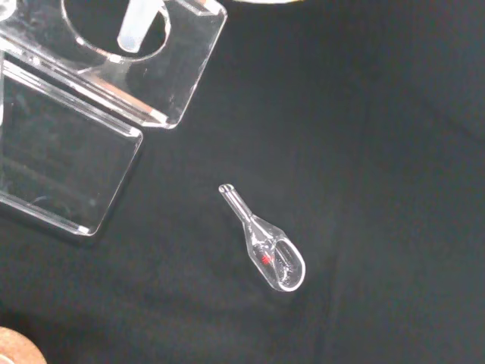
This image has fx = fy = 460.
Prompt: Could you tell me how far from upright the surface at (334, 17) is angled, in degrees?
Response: 90°.

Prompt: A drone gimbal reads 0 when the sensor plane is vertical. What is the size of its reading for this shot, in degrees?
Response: 57°.

